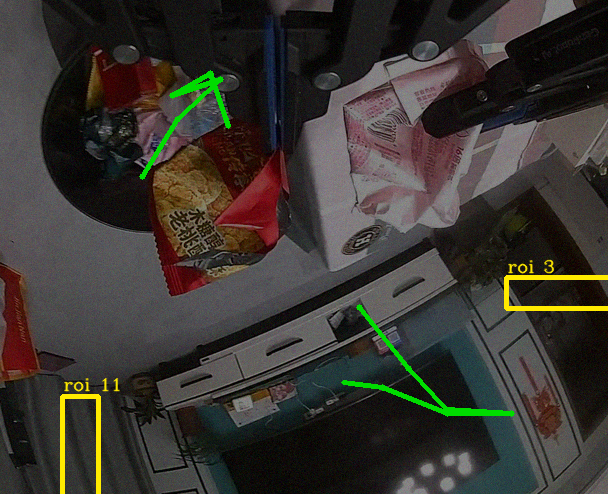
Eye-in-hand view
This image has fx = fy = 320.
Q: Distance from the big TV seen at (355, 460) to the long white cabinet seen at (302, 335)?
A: 0.93 m
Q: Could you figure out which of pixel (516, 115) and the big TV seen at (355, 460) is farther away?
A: The big TV seen at (355, 460)
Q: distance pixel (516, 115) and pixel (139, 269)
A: 1.16 m
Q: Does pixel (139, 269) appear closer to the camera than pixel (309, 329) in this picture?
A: Yes
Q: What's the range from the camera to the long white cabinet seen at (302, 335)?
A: 1.88 m
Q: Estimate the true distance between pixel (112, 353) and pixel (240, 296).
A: 0.88 m
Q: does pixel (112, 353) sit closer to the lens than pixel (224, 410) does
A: Yes
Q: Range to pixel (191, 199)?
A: 0.13 m
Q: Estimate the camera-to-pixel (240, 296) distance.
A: 1.56 m
